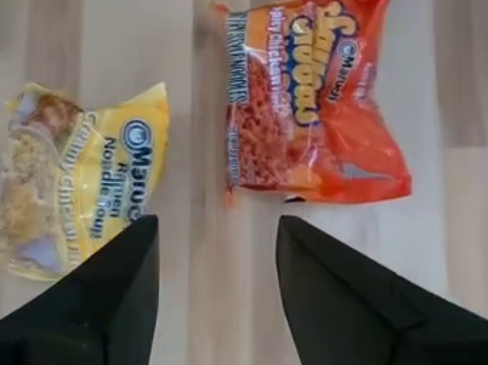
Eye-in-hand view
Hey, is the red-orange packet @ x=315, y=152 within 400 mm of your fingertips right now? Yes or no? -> Yes
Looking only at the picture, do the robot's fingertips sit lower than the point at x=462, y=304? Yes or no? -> No
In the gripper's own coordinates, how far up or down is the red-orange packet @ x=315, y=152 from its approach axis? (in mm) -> Down: 42 mm
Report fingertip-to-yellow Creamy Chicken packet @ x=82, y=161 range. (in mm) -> 214 mm
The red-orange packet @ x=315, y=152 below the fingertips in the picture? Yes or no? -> No
